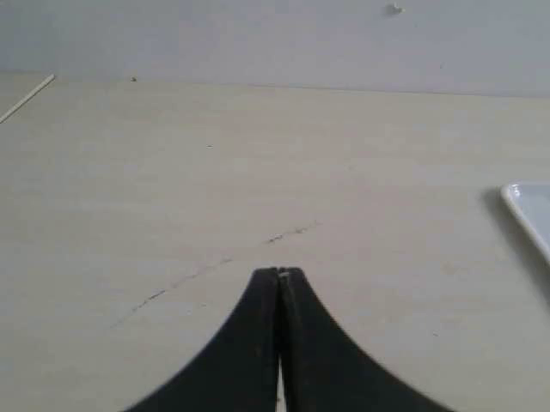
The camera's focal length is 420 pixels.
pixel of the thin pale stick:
27,99
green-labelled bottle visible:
No
